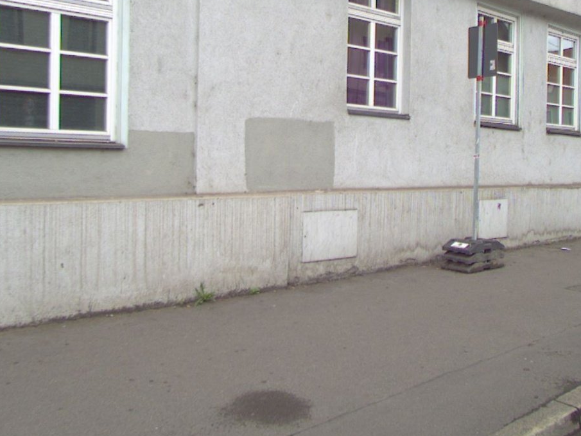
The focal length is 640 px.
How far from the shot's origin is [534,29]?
9653 mm

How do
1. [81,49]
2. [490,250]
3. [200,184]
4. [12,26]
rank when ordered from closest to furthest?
1. [12,26]
2. [81,49]
3. [200,184]
4. [490,250]

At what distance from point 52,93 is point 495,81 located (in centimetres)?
645

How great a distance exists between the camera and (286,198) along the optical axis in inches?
258

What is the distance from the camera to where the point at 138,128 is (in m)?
5.62

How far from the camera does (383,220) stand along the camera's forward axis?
756 centimetres

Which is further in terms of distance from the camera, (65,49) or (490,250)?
(490,250)

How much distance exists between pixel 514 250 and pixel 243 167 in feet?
15.3

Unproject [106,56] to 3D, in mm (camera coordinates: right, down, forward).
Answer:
(-1609, -1361, 5493)

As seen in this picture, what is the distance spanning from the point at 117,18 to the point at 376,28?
3370 millimetres

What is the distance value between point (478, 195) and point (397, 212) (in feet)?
3.60

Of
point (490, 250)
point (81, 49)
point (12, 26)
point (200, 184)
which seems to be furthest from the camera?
point (490, 250)

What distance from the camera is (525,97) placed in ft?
31.6

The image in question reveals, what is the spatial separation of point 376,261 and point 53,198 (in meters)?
3.79

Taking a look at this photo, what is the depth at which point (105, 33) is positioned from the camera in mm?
5489

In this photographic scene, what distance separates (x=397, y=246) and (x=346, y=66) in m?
2.19

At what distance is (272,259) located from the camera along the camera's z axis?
6477mm

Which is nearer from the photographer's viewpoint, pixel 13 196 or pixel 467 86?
pixel 13 196

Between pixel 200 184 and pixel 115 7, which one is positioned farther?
pixel 200 184

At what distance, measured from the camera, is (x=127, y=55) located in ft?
18.2

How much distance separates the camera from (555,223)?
10140mm

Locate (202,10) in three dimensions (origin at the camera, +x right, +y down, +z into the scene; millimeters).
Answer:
(-835, -1893, 5929)

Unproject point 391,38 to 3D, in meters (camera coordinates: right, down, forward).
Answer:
(1.30, -2.22, 8.07)
